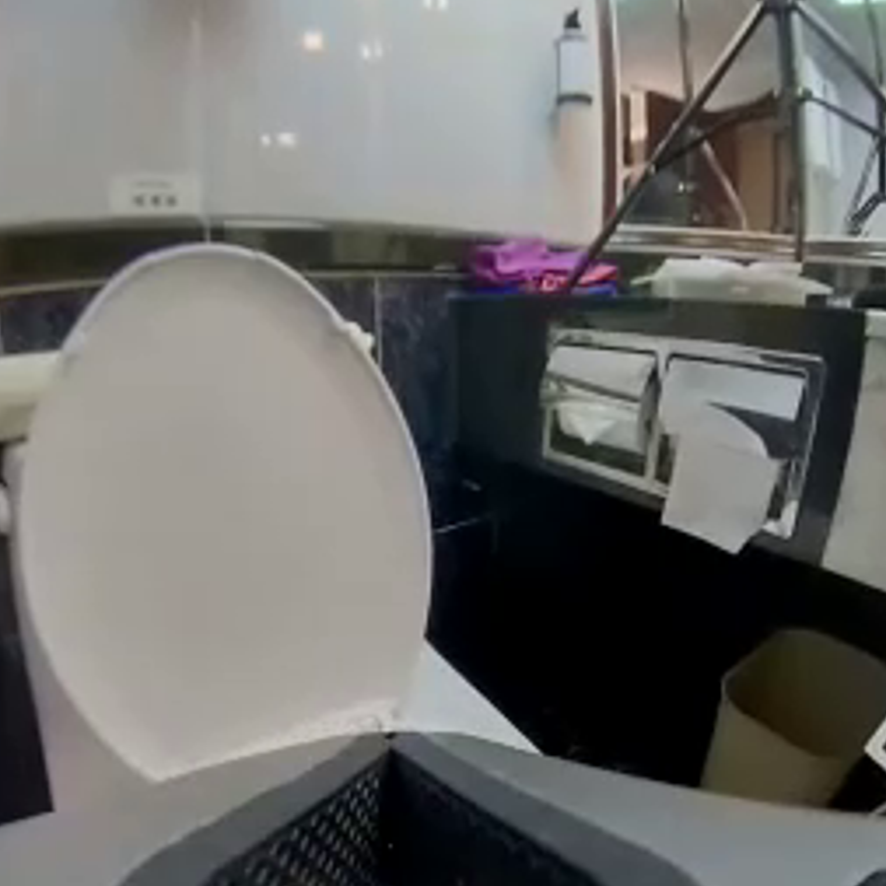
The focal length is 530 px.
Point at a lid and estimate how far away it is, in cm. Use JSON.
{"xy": [225, 516], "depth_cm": 43.0}
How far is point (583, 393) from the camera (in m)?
0.587
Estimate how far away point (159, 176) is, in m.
0.523
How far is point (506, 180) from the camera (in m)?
0.750
